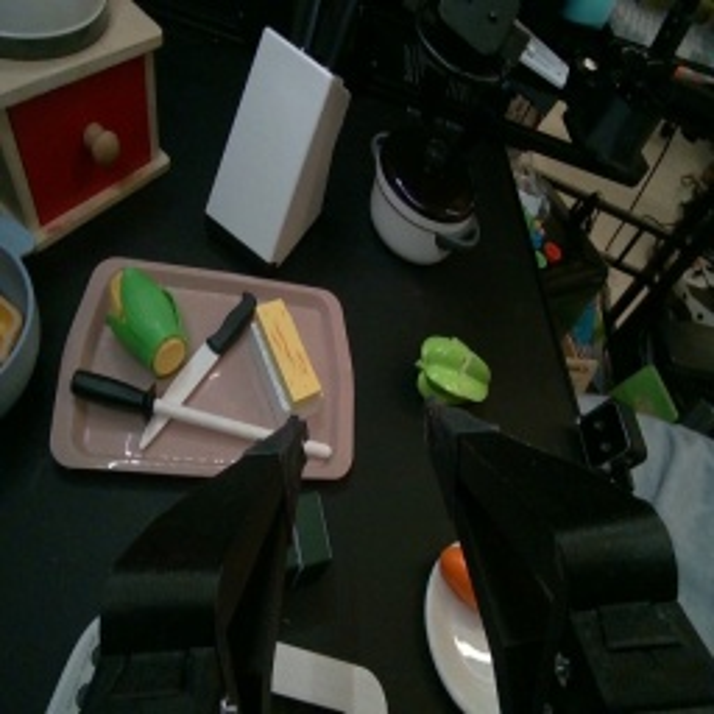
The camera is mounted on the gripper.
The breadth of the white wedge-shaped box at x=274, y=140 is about 3.9 inches.
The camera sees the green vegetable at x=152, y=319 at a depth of 13.5 inches.
